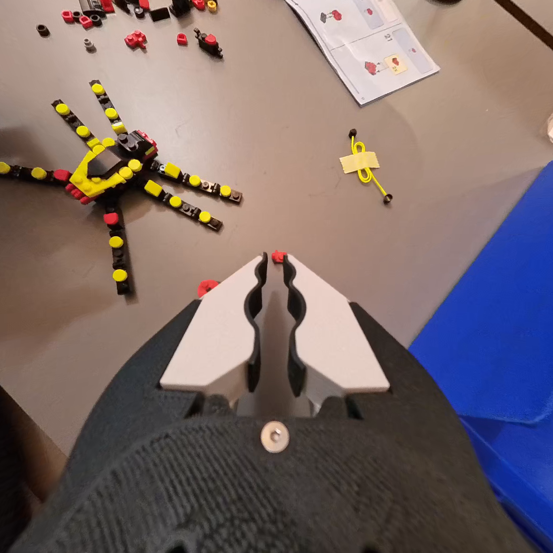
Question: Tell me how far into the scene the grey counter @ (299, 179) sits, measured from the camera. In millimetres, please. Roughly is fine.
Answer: 195 mm

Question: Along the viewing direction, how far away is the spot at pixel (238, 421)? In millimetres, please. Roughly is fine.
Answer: 52 mm

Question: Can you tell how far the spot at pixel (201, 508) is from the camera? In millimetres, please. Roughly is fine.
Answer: 41 mm

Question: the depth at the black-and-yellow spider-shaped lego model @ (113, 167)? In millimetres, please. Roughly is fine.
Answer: 154 mm

